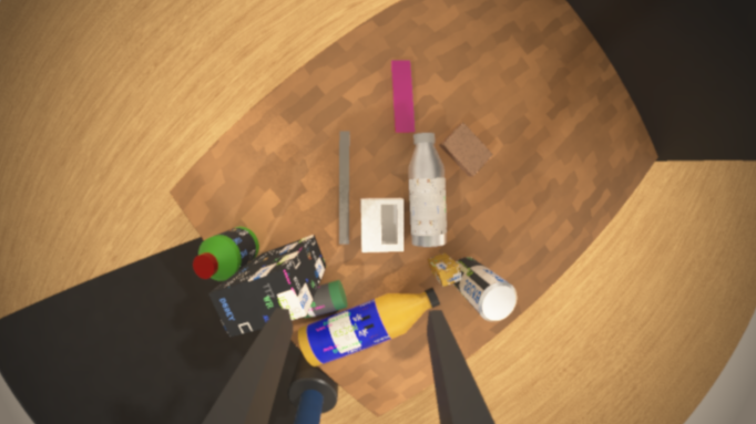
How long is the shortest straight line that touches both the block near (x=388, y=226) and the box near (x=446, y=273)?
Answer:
47 mm
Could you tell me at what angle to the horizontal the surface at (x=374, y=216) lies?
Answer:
0 deg
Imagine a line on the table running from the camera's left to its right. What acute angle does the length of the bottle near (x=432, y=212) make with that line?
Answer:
87 deg
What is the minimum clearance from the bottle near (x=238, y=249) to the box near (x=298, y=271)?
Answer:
5 mm
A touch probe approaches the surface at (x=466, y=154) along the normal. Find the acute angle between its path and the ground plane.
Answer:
90 deg
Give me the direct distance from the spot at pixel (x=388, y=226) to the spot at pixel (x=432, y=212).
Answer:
75 mm
